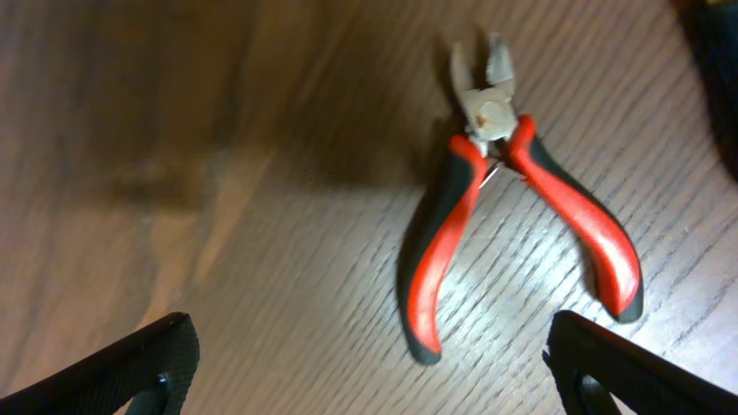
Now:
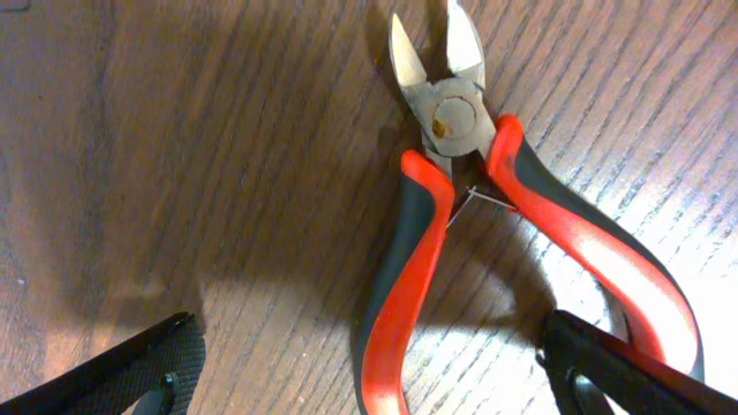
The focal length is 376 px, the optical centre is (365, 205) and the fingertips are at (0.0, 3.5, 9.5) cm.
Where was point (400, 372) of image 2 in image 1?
[436, 296]
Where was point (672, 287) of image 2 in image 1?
[628, 243]
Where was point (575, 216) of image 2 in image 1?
[564, 185]
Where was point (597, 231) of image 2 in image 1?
[578, 196]
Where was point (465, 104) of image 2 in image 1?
[498, 105]
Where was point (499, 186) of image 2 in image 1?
[517, 160]
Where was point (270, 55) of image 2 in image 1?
[364, 62]
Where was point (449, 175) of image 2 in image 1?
[483, 152]
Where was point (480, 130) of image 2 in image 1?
[507, 123]
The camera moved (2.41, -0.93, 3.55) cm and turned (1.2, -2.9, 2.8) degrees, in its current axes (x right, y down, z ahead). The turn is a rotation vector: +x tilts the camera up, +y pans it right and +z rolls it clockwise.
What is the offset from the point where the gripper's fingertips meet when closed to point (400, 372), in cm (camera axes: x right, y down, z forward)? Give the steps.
In image 1: (436, 296)
Lens distortion: small
Without the rotation = (436, 296) rotated by (-1.2, 2.9, -2.8) degrees = (461, 301)
Shift in y = 301 − 372 = -71 px
Pixels from centre = 301 − 205 = 96 px
Depth = (focal length × move down − pixels from centre × move ahead) / shift = (376 × (-0.93) − 96 × 3.55) / (-71) = (-349.68 − 340.8) / (-71) = -690.48 / (-71) = 9.7 cm
Right of the camera = (x − centre x) × depth / focal length = (400 − 365) × 9.7 / 376 = 0.9 cm
Down from the camera = (y − centre y) × depth / focal length = (372 − 205) × 9.7 / 376 = 4.3 cm
Offset = (right, down, depth) − fingertips = (0.9, 4.3, 9.7) − (0.0, 3.5, 9.5) = (0.9, 0.8, 0.2) cm
Between the fingers? yes
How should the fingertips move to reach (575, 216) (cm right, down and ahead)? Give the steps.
In image 1: (564, 185)
Lens distortion: small
Without the rotation = (564, 185) rotated by (-1.2, 2.9, -2.8) degrees = (588, 182)
Shift in y = 182 − 216 = -34 px
Pixels from centre = 182 − 205 = -23 px
Depth = (focal length × move down − pixels from centre × move ahead) / shift = (376 × (-0.93) − (-23) × 3.55) / (-34) = (-349.68 − (-81.65)) / (-34) = -268.03 / (-34) = 7.9 cm
Right of the camera = (x − centre x) × depth / focal length = (575 − 365) × 7.9 / 376 = 4.4 cm
Down from the camera = (y − centre y) × depth / focal length = (216 − 205) × 7.9 / 376 = 0.2 cm
Offset = (right, down, depth) − fingertips = (4.4, 0.2, 7.9) − (0.0, 3.5, 9.5) = (4.4, -3.3, -1.6) cm
Between the fingers? no
